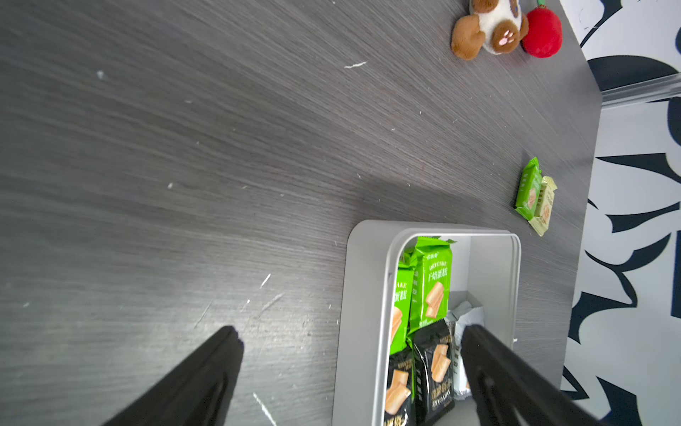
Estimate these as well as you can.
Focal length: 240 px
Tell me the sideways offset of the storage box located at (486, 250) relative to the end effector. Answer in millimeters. 170 to the right
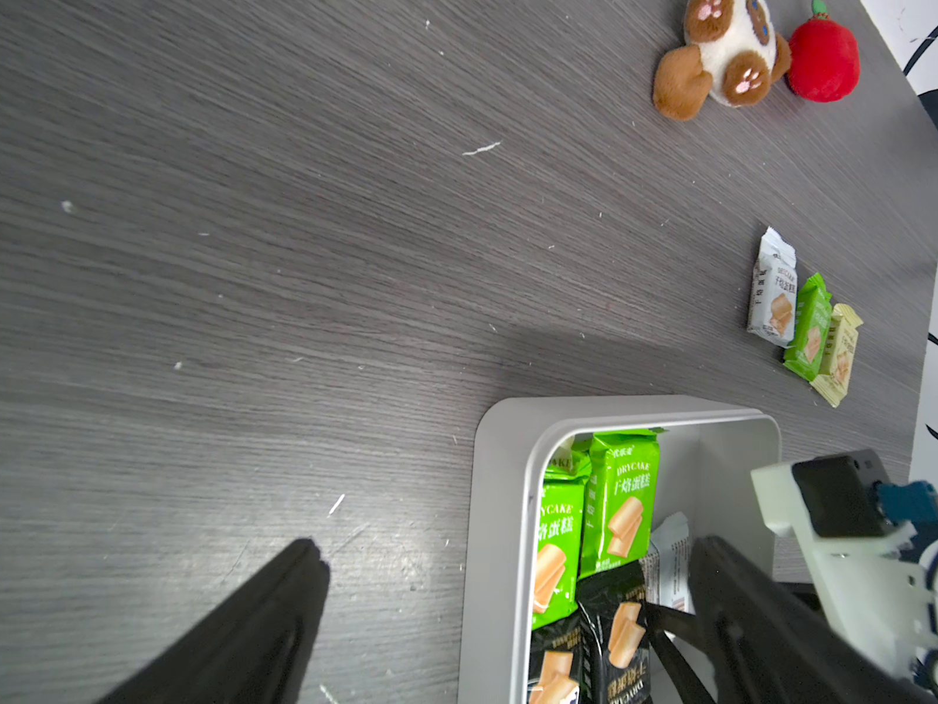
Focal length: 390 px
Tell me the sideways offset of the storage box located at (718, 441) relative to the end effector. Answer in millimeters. 160 to the right
